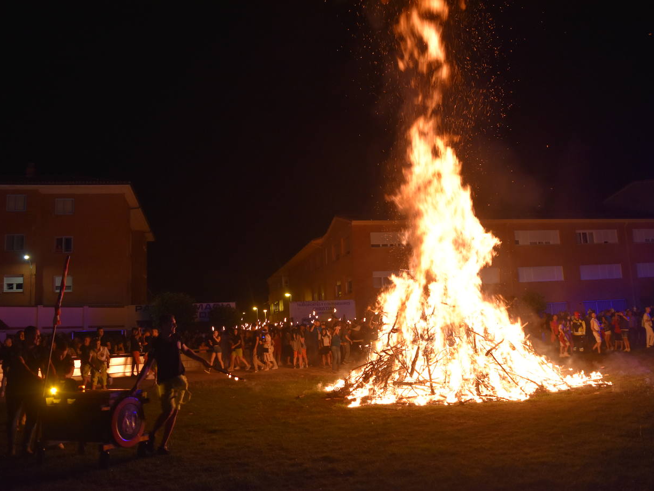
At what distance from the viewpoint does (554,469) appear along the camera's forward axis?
20.4 ft

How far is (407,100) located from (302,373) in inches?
378

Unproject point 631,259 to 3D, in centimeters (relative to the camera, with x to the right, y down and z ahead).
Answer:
(2201, 99, 4271)

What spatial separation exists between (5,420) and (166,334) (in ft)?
18.8

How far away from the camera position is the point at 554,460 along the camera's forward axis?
658 centimetres

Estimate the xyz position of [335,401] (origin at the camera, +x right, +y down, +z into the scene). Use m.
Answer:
(0.17, 3.28, 12.48)

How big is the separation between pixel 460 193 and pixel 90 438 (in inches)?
422

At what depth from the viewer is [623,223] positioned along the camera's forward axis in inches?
1697

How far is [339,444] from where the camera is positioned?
8.15m

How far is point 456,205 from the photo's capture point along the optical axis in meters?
15.0

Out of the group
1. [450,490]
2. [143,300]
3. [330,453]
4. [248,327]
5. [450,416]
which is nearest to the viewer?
[450,490]

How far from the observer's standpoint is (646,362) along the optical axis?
1736 cm

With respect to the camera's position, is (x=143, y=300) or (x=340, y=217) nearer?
(x=340, y=217)

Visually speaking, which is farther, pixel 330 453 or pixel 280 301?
pixel 280 301

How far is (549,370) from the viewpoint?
13796 mm

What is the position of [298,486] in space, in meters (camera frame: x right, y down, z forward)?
(-0.29, 2.47, 6.10)

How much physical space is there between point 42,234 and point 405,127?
30.4 m

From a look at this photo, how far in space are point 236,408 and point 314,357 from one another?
12024 mm

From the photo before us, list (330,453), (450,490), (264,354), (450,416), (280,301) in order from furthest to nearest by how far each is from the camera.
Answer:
(280,301), (264,354), (450,416), (330,453), (450,490)

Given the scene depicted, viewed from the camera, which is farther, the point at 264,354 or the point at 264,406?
the point at 264,354

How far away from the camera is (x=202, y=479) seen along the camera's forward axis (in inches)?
256

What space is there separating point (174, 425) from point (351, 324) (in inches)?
504

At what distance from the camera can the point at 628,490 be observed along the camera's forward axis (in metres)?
5.44
